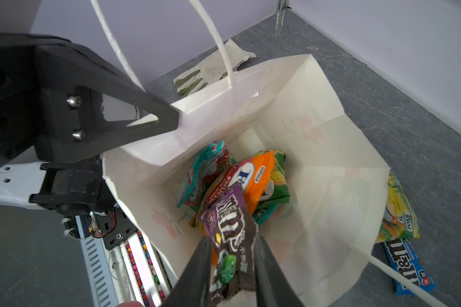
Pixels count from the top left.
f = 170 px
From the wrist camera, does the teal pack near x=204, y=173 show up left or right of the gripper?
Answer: Left, no doubt.
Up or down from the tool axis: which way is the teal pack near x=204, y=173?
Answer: To aim directly at the teal pack near x=204, y=173, the end effector must shift, in its own frame, down.
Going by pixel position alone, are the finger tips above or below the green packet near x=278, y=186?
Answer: The finger tips appear below the green packet near x=278, y=186 in the photo.
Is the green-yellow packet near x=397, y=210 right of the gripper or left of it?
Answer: Right, no doubt.
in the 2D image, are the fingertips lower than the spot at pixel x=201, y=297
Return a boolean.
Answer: False.
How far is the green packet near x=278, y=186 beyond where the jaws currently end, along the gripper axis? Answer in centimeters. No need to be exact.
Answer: Looks like 13cm.
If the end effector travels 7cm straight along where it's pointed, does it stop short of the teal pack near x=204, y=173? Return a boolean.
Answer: True
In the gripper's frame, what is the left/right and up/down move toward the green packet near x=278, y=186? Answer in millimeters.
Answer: It's 68mm right and 67mm down in the gripper's frame.
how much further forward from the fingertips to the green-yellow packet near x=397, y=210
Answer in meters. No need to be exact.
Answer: I'd say 0.17m.
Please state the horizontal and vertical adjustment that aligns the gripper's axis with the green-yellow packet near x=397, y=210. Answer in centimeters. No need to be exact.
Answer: Move 30cm right and 15cm down.
